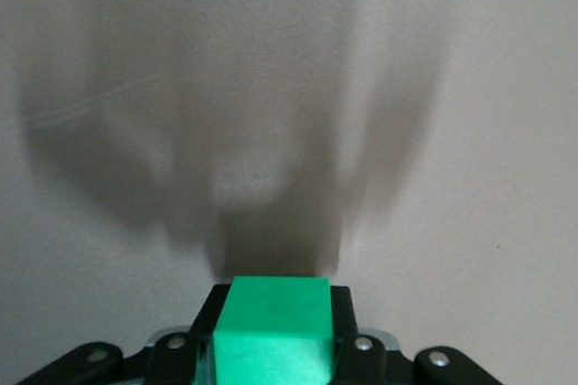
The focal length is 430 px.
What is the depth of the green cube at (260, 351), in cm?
12.3
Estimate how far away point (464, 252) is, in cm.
17.5
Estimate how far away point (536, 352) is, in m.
0.193
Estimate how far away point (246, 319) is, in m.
0.127
